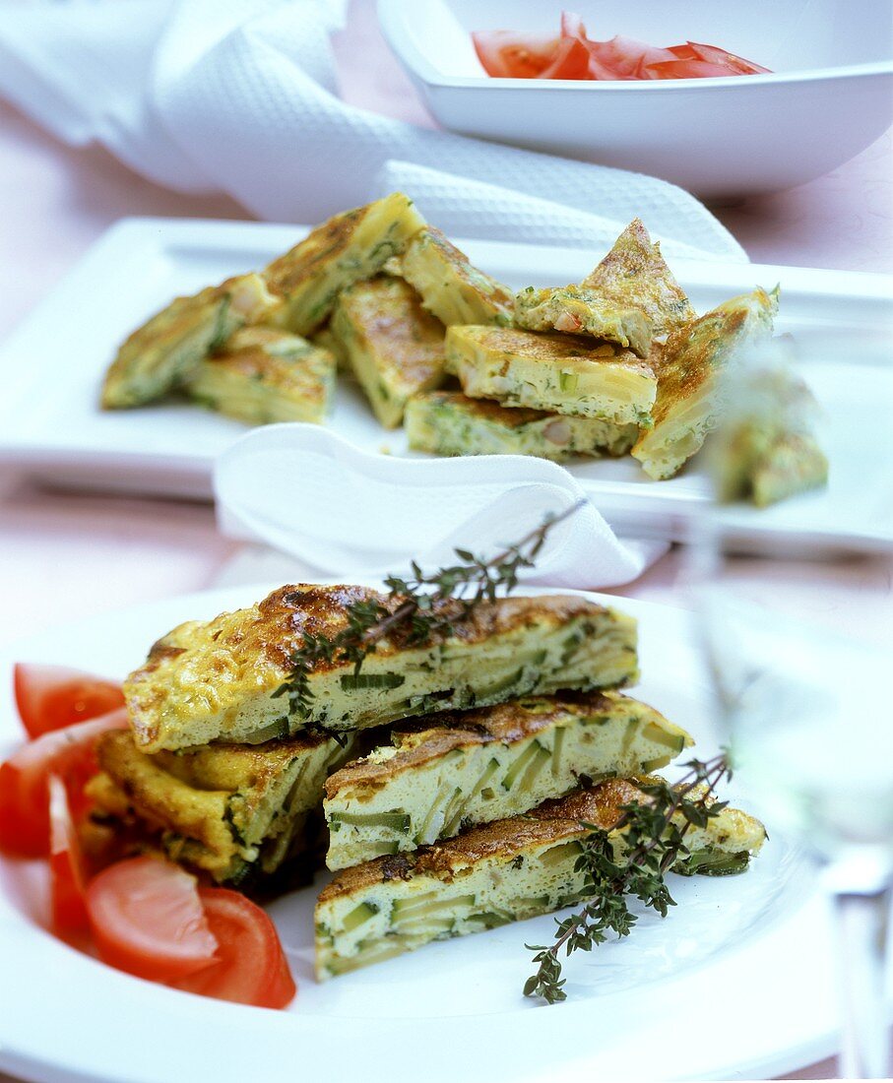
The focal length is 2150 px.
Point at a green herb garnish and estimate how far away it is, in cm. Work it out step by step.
Position in the image: (630, 867)
Edge pixels: (529, 995), (721, 755)
Span in pixels = sqrt((721 - 529)**2 + (995 - 755)**2) = 307 px
Physical span ~ 6.3 cm
Distance from the camera = focal length * physical span / span in pixels = 2150 * 6.3 / 307 = 44.1 cm
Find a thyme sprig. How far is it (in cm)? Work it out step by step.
Position in the image: (414, 608)
Edge pixels: (273, 693), (583, 505)
Span in pixels = sqrt((583 - 273)**2 + (693 - 505)**2) = 363 px
Physical span ~ 7.7 cm
Distance from the camera = focal length * physical span / span in pixels = 2150 * 7.7 / 363 = 45.6 cm
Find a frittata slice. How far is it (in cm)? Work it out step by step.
Position in the image: (389, 680)
Edge pixels: (124, 689), (635, 637)
Span in pixels = sqrt((635 - 124)**2 + (689 - 637)**2) = 514 px
Physical span ~ 11.0 cm
Distance from the camera = focal length * physical span / span in pixels = 2150 * 11.0 / 514 = 46.0 cm
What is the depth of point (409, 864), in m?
0.458
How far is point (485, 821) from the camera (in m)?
0.467
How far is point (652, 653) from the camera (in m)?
0.507
